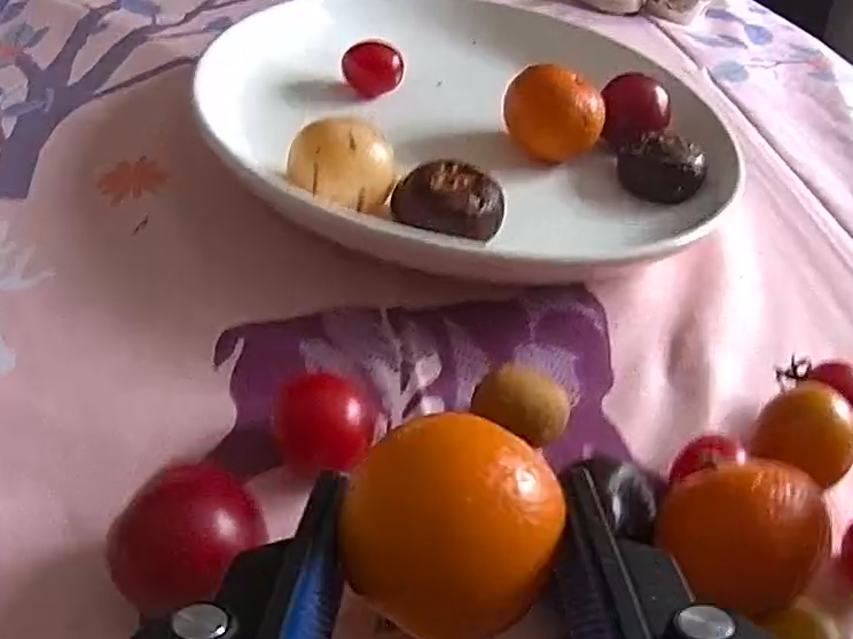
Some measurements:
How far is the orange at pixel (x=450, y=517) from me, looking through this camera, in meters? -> That's 0.102 meters.
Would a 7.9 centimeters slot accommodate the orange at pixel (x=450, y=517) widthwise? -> Yes.
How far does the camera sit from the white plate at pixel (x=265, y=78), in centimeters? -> It's 32.4 centimeters away.
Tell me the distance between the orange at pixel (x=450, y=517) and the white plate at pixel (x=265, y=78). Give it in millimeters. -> Best guess: 281 millimeters.
